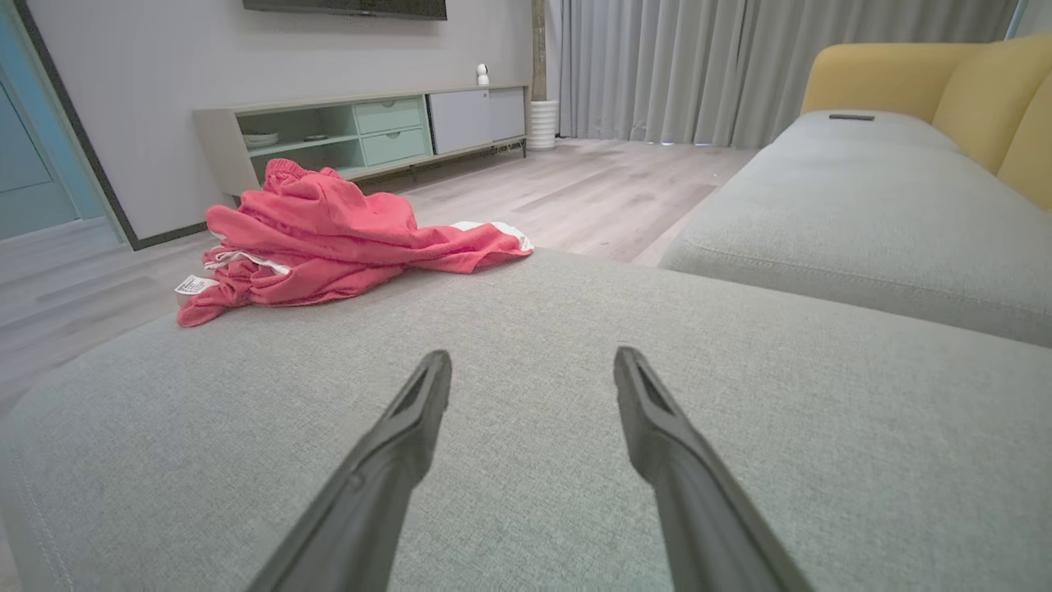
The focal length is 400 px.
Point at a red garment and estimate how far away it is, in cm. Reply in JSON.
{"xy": [341, 237], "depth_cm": 37.0}
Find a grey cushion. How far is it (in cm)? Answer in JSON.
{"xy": [871, 413], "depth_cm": 21.7}
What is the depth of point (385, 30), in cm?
233.2
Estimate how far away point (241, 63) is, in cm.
181.6
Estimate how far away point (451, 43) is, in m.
2.729
